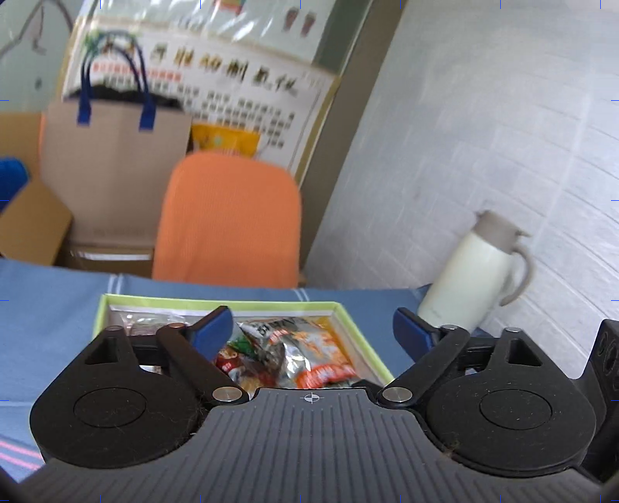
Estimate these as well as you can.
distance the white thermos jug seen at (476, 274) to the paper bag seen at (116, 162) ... 84.6 cm
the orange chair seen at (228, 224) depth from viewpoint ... 67.7 cm
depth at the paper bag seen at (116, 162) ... 58.0 cm
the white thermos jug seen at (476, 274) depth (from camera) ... 47.1 cm
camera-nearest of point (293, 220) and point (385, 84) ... Point (293, 220)
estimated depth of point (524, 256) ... 42.7 cm
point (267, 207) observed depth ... 72.0 cm
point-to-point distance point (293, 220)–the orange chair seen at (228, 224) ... 17.4 cm
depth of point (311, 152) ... 106.9 cm
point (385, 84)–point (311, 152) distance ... 38.7 cm
